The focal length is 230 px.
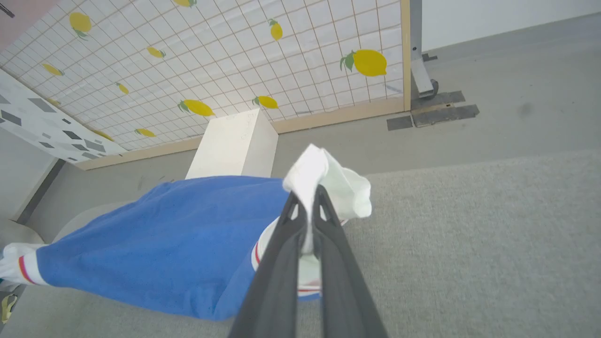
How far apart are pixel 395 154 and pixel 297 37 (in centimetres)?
41.7

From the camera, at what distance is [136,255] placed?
0.839 feet

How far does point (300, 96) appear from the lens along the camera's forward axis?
0.731 m

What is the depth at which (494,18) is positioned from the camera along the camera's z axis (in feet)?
2.081

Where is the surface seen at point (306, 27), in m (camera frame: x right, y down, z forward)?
(0.014, -0.340, 0.552)

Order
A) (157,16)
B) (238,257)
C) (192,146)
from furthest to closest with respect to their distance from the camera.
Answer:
(192,146) → (157,16) → (238,257)

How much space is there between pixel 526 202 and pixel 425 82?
577mm

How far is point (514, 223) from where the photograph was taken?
0.186 meters

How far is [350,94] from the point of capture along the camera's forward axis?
70.3cm

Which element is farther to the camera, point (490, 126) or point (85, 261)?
point (490, 126)

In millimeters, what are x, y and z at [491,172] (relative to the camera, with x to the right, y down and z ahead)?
(191, 4, 227)

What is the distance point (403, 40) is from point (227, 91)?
0.527m

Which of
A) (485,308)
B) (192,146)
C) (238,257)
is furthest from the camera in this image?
(192,146)

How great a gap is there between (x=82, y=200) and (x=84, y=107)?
0.660 meters

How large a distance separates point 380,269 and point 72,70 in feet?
3.474

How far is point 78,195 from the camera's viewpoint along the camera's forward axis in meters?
1.284

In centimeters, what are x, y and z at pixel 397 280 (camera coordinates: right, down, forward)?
(8.1, 9.5, 19.0)

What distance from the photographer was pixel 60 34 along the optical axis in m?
0.615

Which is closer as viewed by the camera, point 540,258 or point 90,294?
point 540,258

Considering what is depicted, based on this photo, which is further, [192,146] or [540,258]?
[192,146]

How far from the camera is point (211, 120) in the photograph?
2.837 ft

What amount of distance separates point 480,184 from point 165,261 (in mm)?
336

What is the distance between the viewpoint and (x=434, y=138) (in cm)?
65.2
